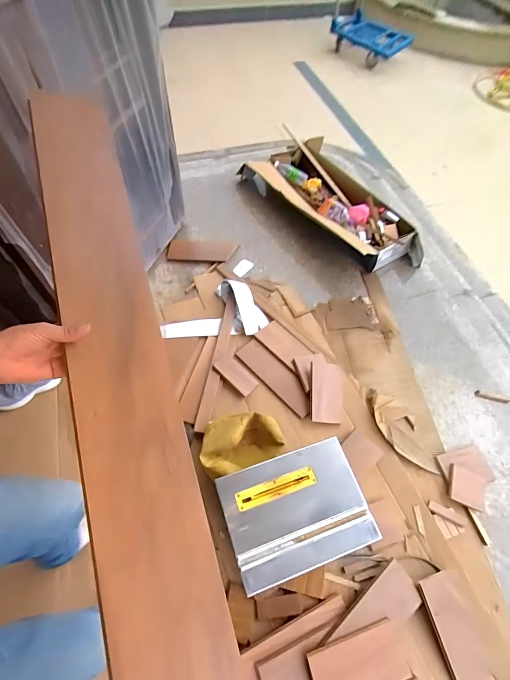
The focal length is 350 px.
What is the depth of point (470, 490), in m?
1.25
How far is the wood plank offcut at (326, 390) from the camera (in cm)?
140.3
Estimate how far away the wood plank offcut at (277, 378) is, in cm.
145.4
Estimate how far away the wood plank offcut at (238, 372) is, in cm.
145.6
